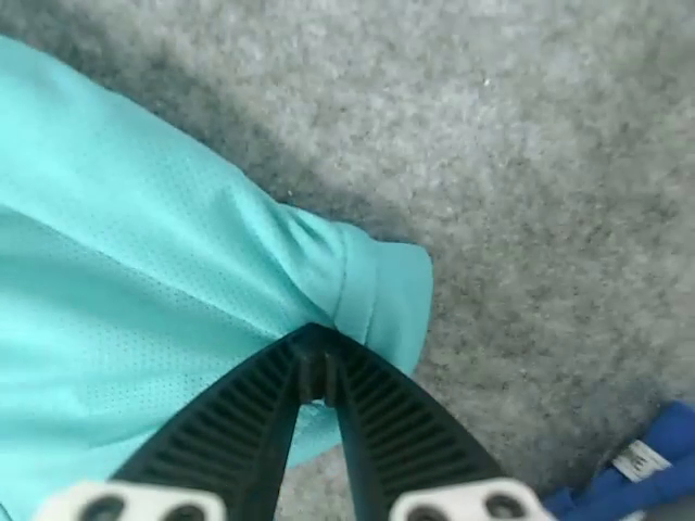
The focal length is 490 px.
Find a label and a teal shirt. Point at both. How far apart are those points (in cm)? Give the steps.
Label: at (641, 459), depth ≈ 13.4 cm
Teal shirt: at (164, 282), depth ≈ 11.5 cm
Offset in the image plane ≈ 13.2 cm
Depth offset = 13.4 − 11.5 = 1.9 cm
Straight-line distance = √(offset in the image plane² + depth offset²) = √(13.2² + 1.9²) = 13.3 cm
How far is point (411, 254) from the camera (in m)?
0.118
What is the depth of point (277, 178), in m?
0.113
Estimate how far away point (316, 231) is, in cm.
11.3
